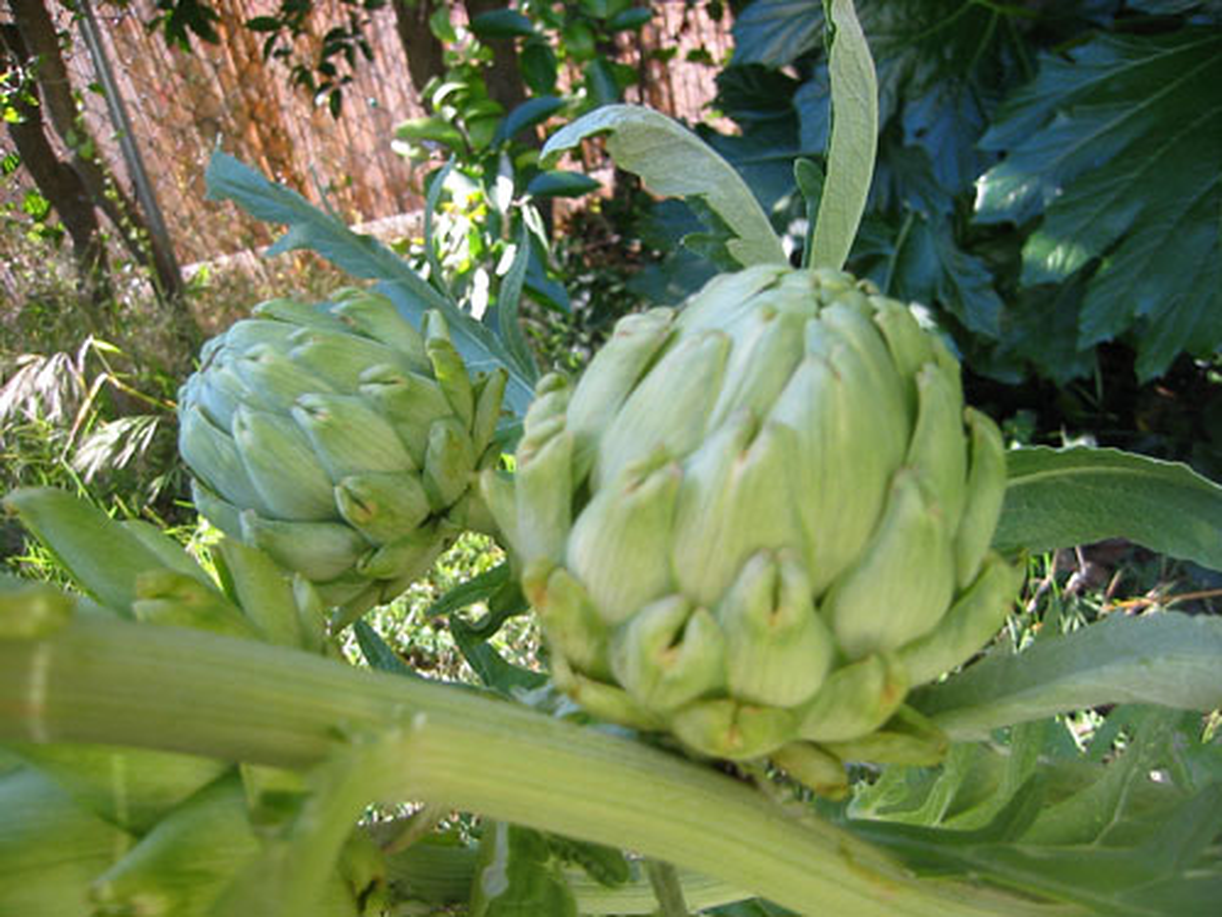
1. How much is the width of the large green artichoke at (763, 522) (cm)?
10.1
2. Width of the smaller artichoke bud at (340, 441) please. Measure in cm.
8.0
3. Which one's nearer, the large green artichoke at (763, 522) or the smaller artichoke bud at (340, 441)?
large green artichoke
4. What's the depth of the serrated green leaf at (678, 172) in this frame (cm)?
42.0
